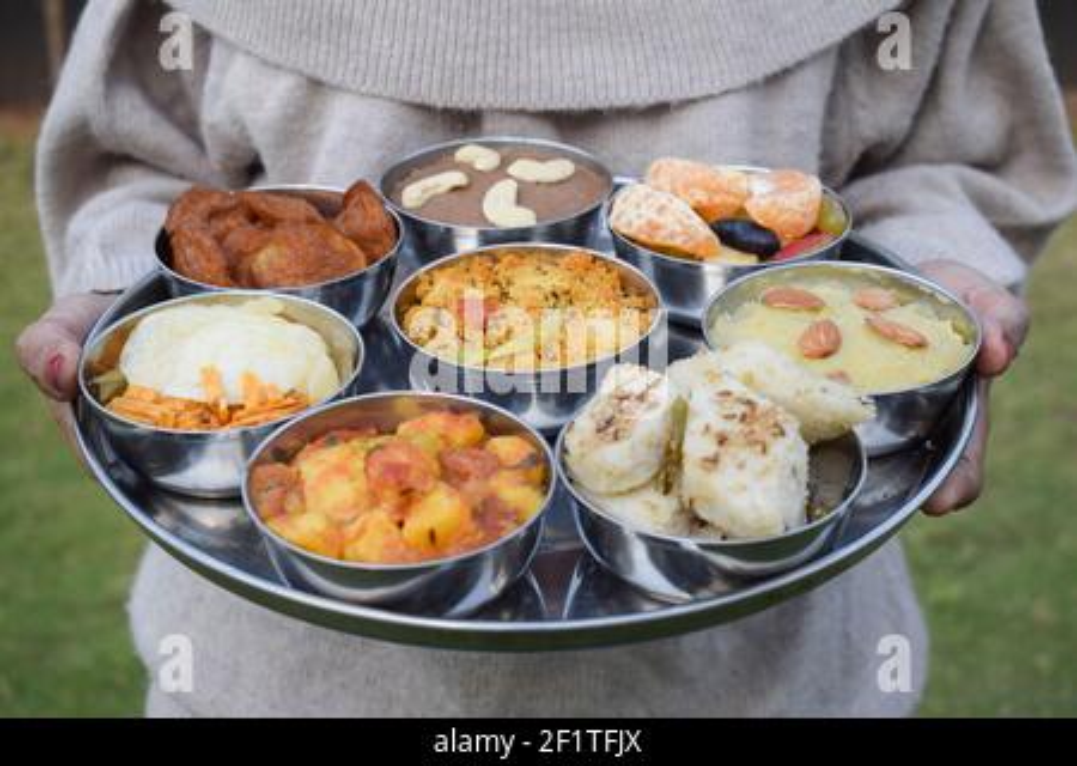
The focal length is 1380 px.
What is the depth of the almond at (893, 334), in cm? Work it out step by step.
Edge pixels: (865, 321), (928, 343)
Real span ≈ 2.6 cm
Apparent span = √((928 - 865)² + (343 - 321)²) = 67 px
Depth = focal length · real span / apparent span = 1380 · 2.6 / 67 = 53.6 cm
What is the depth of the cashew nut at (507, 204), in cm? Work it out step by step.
Edge pixels: (482, 213), (535, 214)
Real span ≈ 2.3 cm
Apparent span = √((535 - 482)² + (214 - 213)²) = 53 px
Depth = focal length · real span / apparent span = 1380 · 2.3 / 53 = 59.9 cm
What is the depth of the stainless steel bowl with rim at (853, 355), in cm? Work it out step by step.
Edge pixels: (738, 278), (940, 418)
Real span ≈ 9.5 cm
Apparent span = √((940 - 738)² + (418 - 278)²) = 246 px
Depth = focal length · real span / apparent span = 1380 · 9.5 / 246 = 53.3 cm
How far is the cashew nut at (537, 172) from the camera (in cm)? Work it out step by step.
Edge pixels: (506, 170), (575, 170)
Real span ≈ 3.0 cm
Apparent span = 575 - 506 = 69 px
Depth = focal length · real span / apparent span = 1380 · 3.0 / 69 = 60.0 cm
